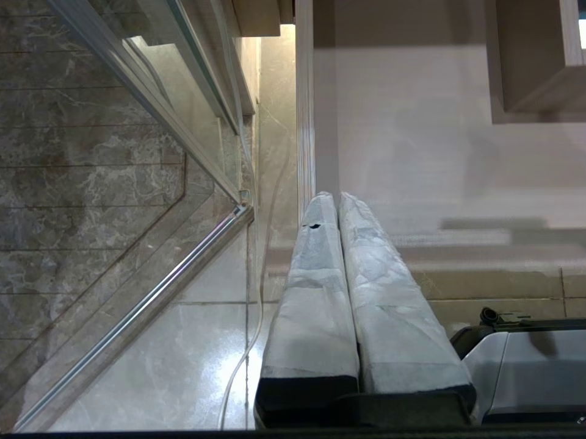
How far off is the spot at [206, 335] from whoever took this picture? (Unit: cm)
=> 70.7 centimetres.
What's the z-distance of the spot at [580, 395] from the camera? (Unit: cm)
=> About 45.9 centimetres from the camera.
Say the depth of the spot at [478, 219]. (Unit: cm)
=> That's 47.6 centimetres.
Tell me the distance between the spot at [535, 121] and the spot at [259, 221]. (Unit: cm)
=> That's roughly 46.2 centimetres.
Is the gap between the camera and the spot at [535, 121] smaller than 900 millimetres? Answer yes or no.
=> yes
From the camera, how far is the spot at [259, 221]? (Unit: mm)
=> I'd say 744 millimetres.
